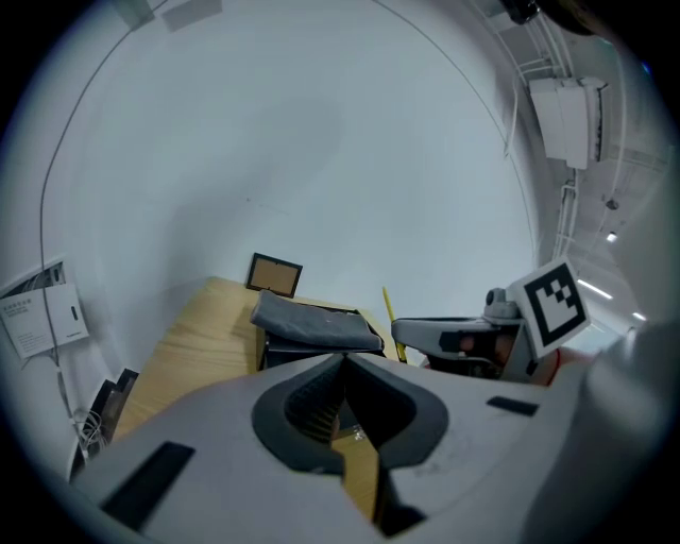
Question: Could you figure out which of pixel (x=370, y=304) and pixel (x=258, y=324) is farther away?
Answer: pixel (x=370, y=304)

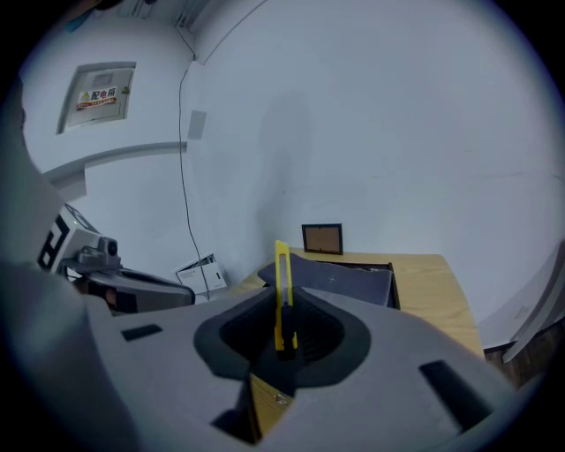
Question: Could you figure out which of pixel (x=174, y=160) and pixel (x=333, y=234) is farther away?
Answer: pixel (x=174, y=160)

